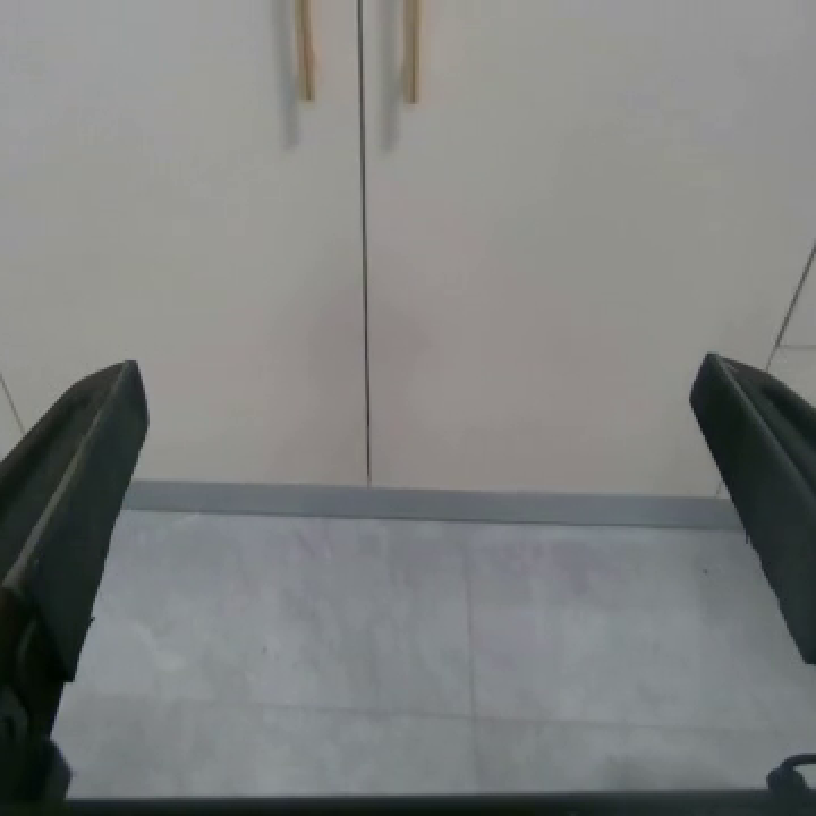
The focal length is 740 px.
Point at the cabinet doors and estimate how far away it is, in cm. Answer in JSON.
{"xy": [599, 227], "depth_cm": 69.3}
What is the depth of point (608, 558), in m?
0.98
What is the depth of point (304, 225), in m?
0.70
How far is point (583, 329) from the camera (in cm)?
76.8
